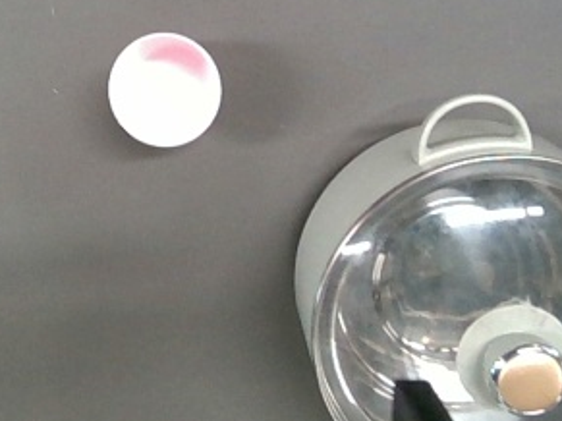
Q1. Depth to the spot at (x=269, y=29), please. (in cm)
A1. 56.7 cm

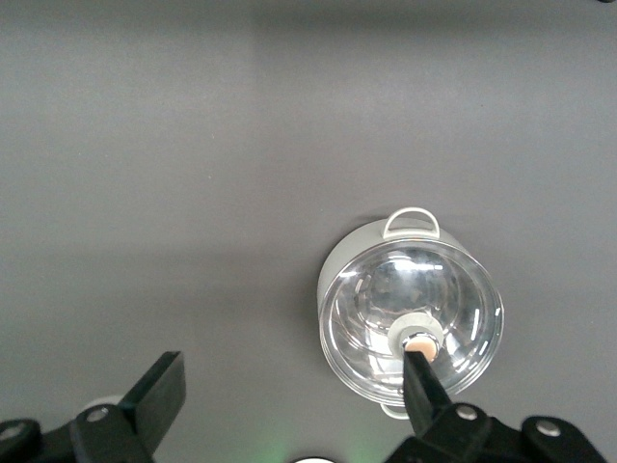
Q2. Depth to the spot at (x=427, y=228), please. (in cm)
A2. 49.4 cm

